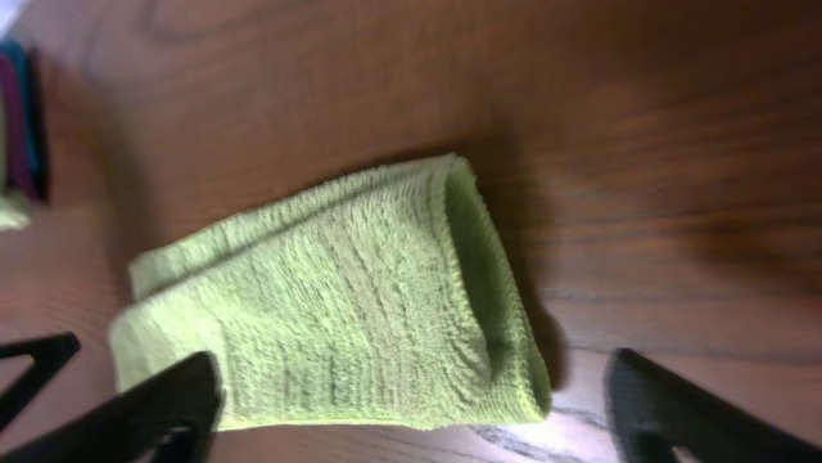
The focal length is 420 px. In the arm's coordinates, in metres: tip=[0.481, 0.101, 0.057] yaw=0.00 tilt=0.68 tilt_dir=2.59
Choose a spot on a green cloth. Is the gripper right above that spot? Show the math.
Green cloth: at (341, 291)
Spot straight below the gripper: (500, 321)
Offset right in the picture ≈ -0.068 m
Offset up in the picture ≈ 0.001 m
Picture right, in the arm's axes = (cos(yaw), sin(yaw)) = (cos(0.00), sin(0.00)) = (1.000, 0.000)
Picture up, in the arm's axes = (-sin(yaw), cos(yaw)) = (0.000, 1.000)
Move = offset right × picture right + offset up × picture up = -0.068 × (1.000, 0.000) + 0.001 × (0.000, 1.000) = (-0.068, 0.001) m
Goal = tip + move = (0.481, 0.101) + (-0.068, 0.001) = (0.413, 0.102) m
Length of the move = √((-0.068)² + 0.001²) = 0.068 m
Lined up (within 0.02 m)? 0.068 ≥ 0.02, so no
